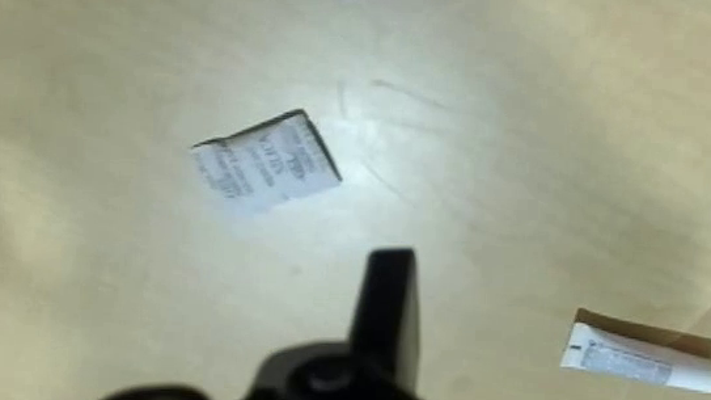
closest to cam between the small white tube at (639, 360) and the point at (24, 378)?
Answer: the small white tube at (639, 360)
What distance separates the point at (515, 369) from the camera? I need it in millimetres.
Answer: 423mm
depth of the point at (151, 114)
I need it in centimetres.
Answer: 38.3cm
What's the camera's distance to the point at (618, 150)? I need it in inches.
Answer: 14.1in
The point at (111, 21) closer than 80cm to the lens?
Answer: yes
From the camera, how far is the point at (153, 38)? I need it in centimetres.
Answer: 36.6cm
